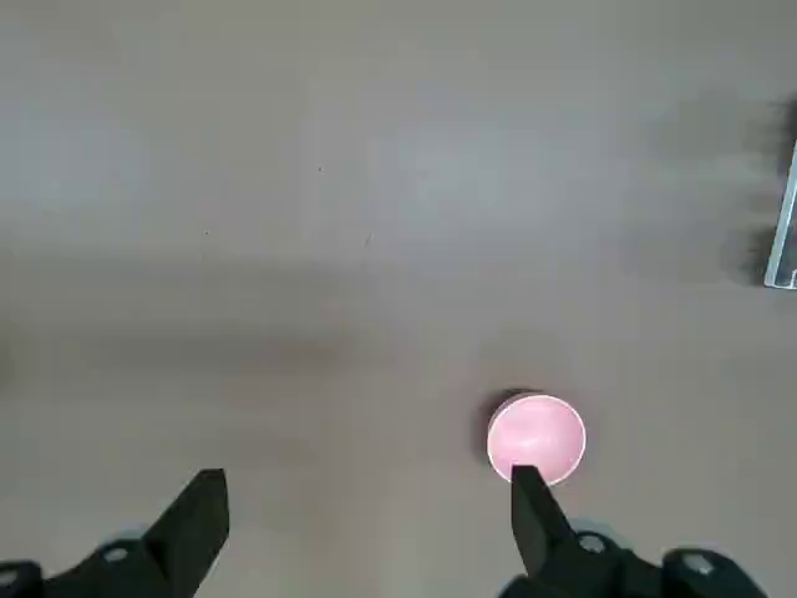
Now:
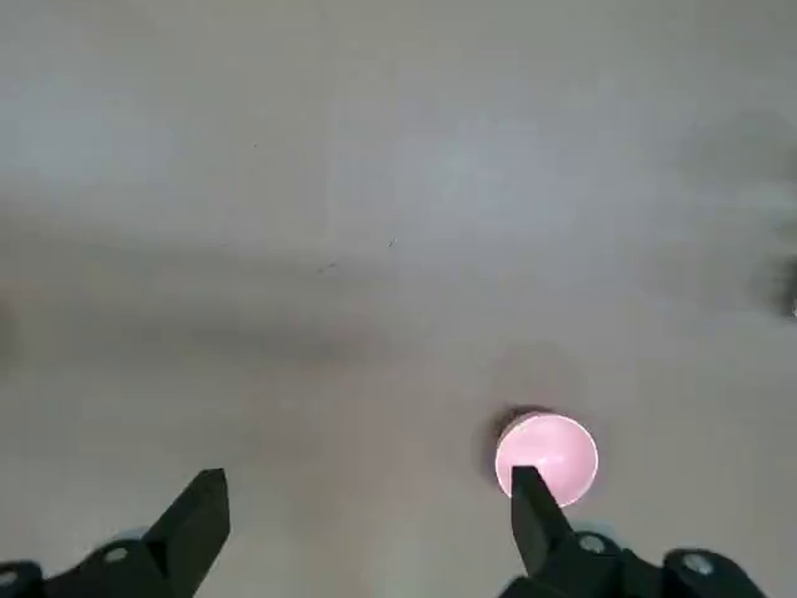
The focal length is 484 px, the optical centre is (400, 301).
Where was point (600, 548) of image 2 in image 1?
on the gripper
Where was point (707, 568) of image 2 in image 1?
on the gripper
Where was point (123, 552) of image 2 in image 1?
on the gripper
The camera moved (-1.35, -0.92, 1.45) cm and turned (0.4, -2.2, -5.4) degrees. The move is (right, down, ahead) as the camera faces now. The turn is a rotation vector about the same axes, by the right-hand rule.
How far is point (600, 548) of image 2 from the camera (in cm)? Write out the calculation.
Same point in image 1: it moves with the camera, so can't triangulate
Estimated depth ~ 9.8 cm
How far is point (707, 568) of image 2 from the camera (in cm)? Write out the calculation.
Same point in image 1: it moves with the camera, so can't triangulate
Estimated depth ~ 8.9 cm
